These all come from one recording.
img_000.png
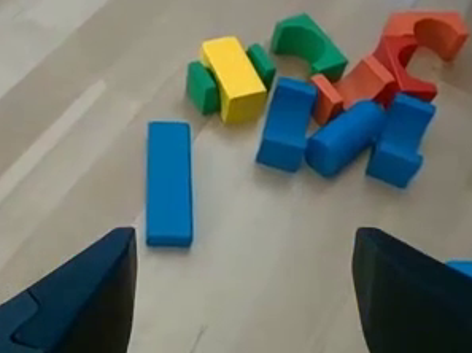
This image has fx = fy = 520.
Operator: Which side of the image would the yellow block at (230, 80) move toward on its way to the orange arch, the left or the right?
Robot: right
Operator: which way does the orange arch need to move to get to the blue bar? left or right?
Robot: left
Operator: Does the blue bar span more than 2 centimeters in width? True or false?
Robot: true
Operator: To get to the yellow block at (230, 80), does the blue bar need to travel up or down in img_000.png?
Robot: up
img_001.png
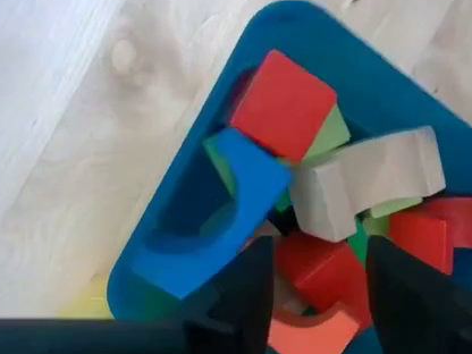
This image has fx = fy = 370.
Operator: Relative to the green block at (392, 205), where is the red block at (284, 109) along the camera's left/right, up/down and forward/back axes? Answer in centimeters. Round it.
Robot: left: 5 centimeters; up: 4 centimeters; back: 6 centimeters
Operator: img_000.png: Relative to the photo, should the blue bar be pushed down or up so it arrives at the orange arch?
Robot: up
